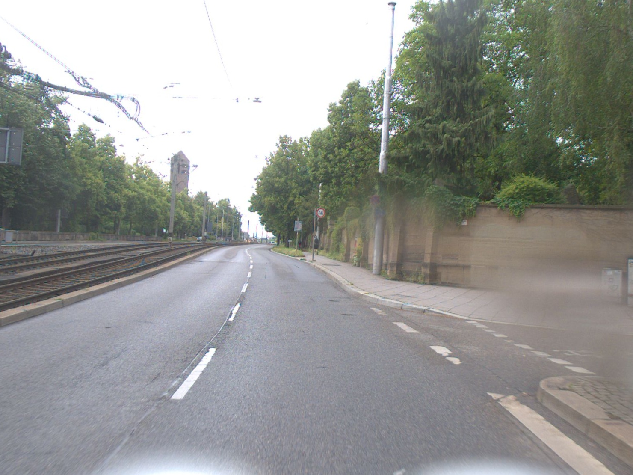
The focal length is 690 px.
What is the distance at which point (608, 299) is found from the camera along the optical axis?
21257 millimetres

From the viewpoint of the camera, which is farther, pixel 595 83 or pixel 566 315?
pixel 595 83

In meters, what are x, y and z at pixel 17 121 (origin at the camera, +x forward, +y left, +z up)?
(53.50, 22.84, 8.44)

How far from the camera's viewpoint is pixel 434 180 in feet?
84.3

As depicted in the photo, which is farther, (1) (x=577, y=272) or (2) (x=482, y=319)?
(1) (x=577, y=272)

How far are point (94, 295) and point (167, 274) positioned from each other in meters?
7.99

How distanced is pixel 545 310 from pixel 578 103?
7.95 meters

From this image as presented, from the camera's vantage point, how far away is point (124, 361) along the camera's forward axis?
8268 mm

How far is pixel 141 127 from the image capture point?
29.7 meters

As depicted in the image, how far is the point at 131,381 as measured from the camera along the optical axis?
7222 mm

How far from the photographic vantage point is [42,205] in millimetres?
66519

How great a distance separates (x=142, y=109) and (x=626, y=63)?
711 inches

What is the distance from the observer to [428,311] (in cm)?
1529

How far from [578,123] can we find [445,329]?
40.8ft

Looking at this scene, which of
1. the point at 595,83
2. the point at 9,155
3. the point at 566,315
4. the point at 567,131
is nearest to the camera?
the point at 566,315

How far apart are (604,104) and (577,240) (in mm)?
4158

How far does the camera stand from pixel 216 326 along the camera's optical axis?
1156cm

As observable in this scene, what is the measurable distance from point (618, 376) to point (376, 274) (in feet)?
65.9

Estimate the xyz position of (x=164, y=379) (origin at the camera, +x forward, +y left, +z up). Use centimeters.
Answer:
(737, 160, -143)

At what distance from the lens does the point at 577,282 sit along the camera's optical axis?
21932mm

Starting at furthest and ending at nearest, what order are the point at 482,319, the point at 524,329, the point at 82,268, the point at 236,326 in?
the point at 82,268 → the point at 482,319 → the point at 524,329 → the point at 236,326

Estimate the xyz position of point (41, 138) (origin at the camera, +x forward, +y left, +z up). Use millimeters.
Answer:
(62679, 24676, 8497)

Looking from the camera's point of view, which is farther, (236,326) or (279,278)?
(279,278)
